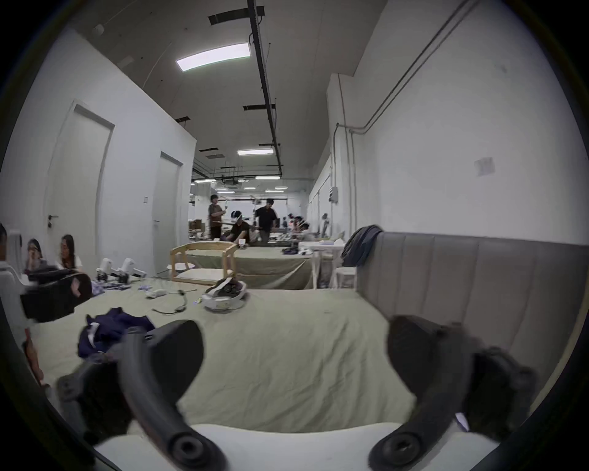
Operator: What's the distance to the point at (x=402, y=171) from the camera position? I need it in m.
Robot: About 2.300 m.
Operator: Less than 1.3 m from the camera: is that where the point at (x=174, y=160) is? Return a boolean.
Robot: False
